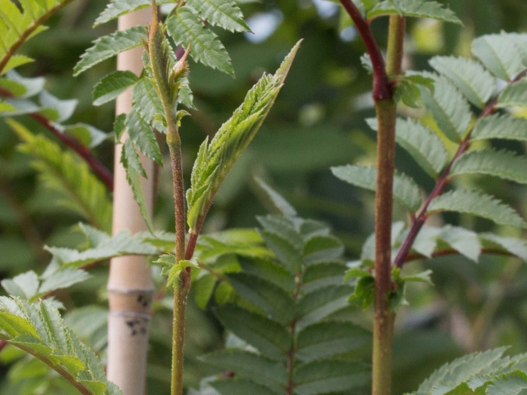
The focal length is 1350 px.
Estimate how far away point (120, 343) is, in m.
0.624
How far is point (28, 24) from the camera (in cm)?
60.6
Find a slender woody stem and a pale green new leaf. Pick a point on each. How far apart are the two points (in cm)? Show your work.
Slender woody stem: pixel (177, 310), depth ≈ 49.8 cm
Pale green new leaf: pixel (233, 142), depth ≈ 49.2 cm
Offset in the image plane ≈ 6.6 cm
Depth offset = 49.8 − 49.2 = 0.6 cm
Total distance = √(offset in the image plane² + depth offset²) = √(6.6² + 0.6²) = 6.6 cm
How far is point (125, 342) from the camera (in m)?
0.623
